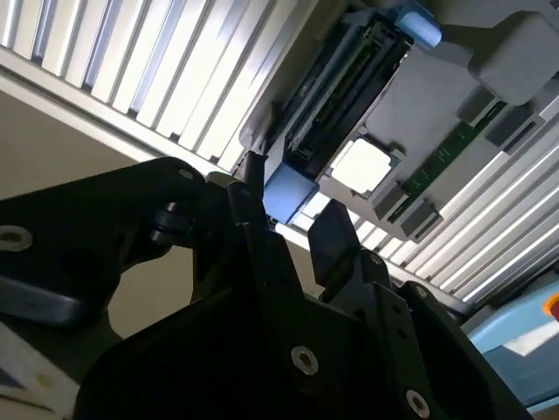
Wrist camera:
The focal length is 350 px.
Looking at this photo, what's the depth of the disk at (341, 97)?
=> 0.142 metres from the camera.
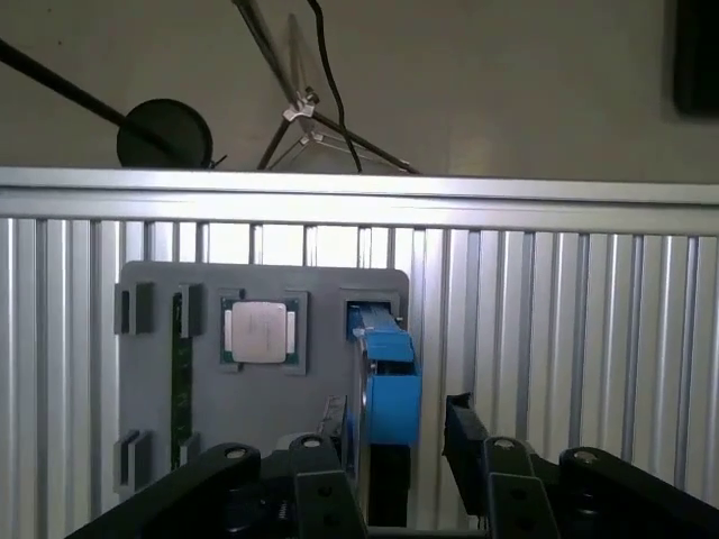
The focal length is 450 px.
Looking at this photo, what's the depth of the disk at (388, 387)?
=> 0.166 metres from the camera.
